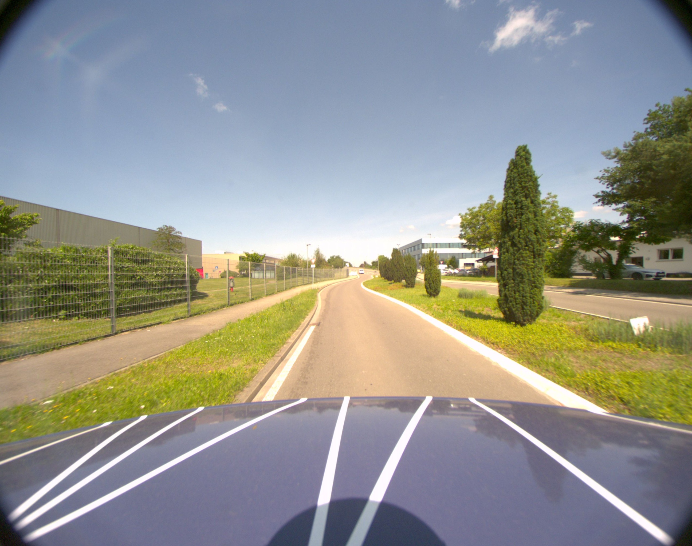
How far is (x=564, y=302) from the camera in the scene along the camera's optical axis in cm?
1138

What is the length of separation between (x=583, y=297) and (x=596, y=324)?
7.71 meters

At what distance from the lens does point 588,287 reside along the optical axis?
1512 centimetres

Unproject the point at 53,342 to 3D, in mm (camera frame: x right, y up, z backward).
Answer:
(-6457, -1456, -5332)

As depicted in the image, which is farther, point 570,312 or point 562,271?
point 562,271

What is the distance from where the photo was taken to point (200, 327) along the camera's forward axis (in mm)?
7285

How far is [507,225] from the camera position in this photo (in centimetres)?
563

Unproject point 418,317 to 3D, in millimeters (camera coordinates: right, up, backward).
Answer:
(2557, -1510, -8691)

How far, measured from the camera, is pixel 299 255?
1868 inches

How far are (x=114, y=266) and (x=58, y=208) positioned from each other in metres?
48.8

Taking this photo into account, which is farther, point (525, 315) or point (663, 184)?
point (663, 184)

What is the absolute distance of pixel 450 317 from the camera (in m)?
8.42

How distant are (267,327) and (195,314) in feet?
13.7

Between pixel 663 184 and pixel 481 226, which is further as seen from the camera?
pixel 481 226

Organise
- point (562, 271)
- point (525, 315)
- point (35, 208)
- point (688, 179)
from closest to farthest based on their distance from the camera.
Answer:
point (525, 315), point (688, 179), point (562, 271), point (35, 208)

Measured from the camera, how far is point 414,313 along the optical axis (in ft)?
29.9

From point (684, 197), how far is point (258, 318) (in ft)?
54.9

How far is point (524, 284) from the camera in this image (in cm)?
538

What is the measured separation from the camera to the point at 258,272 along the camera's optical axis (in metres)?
14.3

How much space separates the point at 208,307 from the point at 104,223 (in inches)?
2131

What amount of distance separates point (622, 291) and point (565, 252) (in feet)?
37.4

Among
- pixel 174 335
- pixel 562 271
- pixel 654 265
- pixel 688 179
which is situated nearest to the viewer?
pixel 174 335

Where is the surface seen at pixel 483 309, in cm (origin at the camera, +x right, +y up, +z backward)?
(571, -139, -1017)
